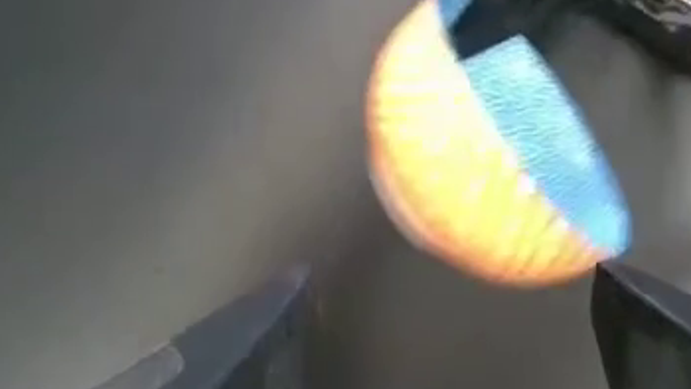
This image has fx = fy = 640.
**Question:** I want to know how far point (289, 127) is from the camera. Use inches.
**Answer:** Depth: 17.7 inches.

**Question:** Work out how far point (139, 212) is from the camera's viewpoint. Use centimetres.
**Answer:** Estimated at 38.2 centimetres.

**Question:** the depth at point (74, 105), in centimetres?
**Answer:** Approximately 40.3 centimetres.

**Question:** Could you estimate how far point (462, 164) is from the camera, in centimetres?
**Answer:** The camera is 21.0 centimetres from point (462, 164).

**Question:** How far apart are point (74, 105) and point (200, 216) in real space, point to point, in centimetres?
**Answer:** roughly 10.4 centimetres

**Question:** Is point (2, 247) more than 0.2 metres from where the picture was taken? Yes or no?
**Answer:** yes

